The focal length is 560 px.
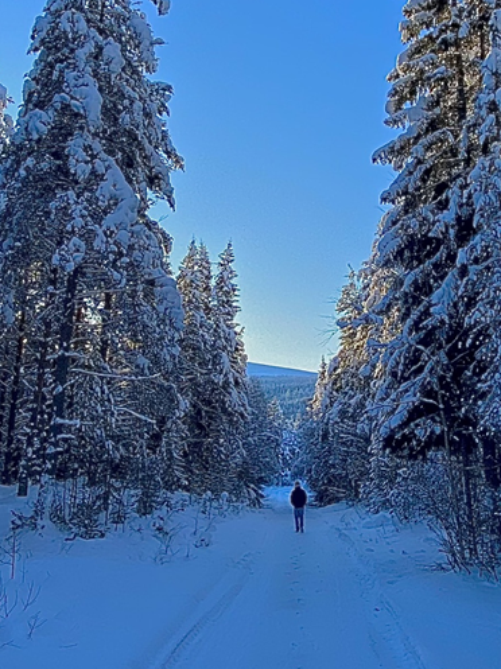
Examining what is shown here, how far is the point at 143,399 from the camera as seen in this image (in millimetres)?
18714

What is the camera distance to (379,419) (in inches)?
502

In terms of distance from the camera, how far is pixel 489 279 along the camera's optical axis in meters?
9.76

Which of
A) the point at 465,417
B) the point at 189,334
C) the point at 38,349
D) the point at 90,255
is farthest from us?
the point at 189,334

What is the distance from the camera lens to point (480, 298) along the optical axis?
32.8 feet

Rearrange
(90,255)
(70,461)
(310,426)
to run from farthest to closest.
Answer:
(310,426) → (70,461) → (90,255)

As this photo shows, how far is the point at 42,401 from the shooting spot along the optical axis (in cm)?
1560

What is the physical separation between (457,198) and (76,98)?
9291 millimetres

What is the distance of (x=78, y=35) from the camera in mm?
13477

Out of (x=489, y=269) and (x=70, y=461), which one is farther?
(x=70, y=461)

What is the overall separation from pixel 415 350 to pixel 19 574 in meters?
8.32

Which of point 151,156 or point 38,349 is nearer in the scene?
point 151,156

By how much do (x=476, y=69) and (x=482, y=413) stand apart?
7348 millimetres

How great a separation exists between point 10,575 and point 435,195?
10.5 m

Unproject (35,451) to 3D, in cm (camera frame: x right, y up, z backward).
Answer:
(-552, -289, -1565)

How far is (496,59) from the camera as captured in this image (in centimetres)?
1017

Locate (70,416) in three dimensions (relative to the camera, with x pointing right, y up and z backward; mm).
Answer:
(-5038, -2173, -16863)

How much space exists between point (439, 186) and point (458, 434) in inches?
212

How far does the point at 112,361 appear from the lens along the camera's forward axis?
69.2ft

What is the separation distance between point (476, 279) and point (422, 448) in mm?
4316

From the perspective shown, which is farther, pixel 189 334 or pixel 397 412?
pixel 189 334

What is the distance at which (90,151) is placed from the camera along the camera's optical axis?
13.7 metres

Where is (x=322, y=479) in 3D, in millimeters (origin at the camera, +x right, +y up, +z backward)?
(6200, -11665, -48782)
